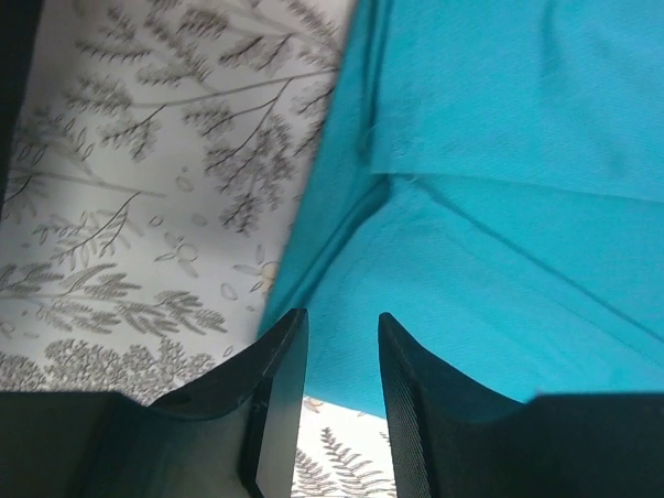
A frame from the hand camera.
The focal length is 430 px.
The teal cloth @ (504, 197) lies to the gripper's right.
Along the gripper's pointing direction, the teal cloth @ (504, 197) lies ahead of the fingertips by 5.0 centimetres.
